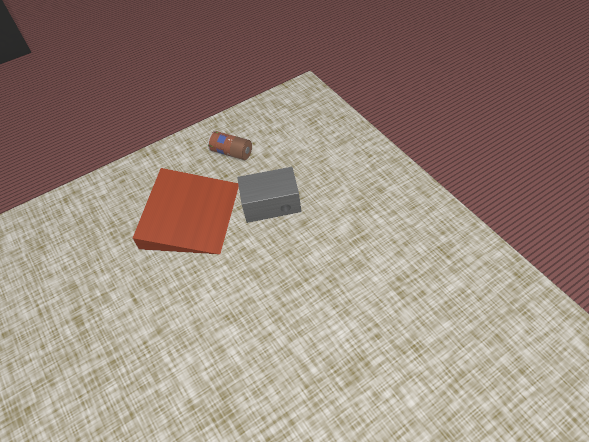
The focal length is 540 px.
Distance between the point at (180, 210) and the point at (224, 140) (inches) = 5.4
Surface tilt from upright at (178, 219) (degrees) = 77
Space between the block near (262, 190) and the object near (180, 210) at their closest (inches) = 0.4
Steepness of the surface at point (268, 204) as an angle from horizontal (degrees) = 89
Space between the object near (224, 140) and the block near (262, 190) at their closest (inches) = 2.6
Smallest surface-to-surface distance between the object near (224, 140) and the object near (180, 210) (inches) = 1.7
